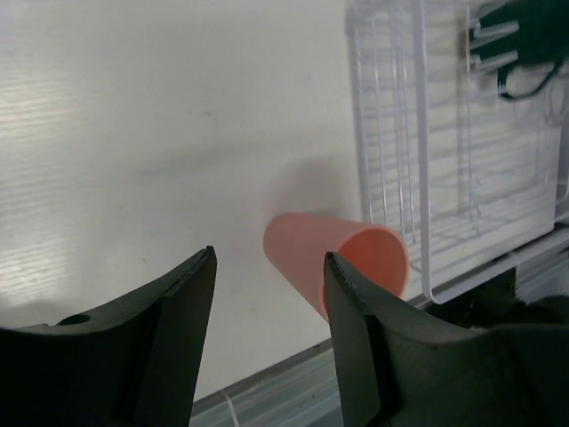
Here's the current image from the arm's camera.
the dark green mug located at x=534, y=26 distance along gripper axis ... 11.9 inches
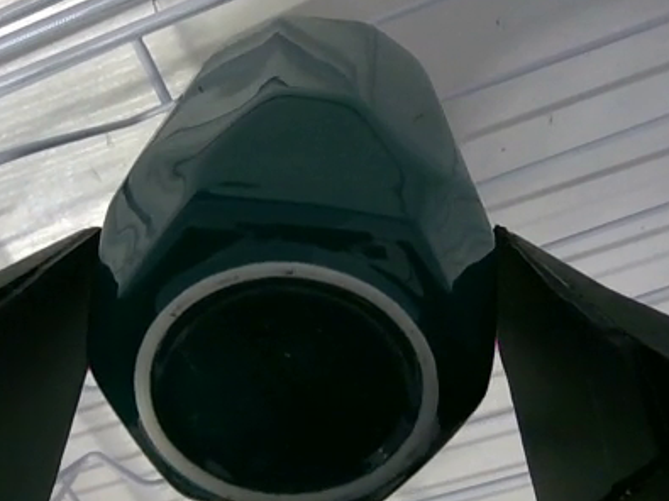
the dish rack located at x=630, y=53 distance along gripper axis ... 3.4 inches
